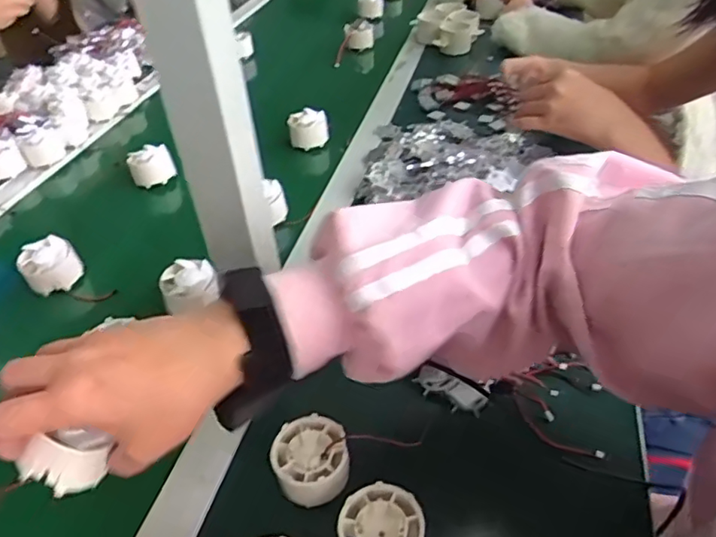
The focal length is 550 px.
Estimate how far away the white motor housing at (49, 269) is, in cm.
58.1
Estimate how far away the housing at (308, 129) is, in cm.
78.4
